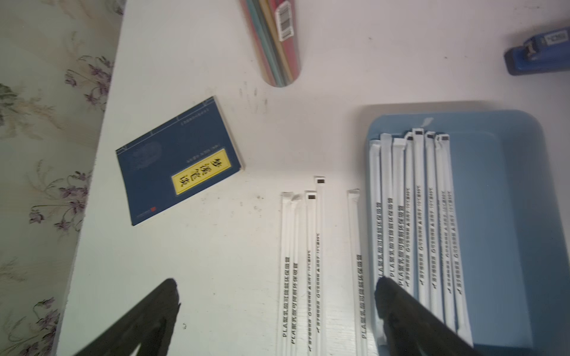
Question: In this image, is the box @ column 499, row 230 less than 14 centimeters from the tips of the fingers? Return a boolean.
Answer: false

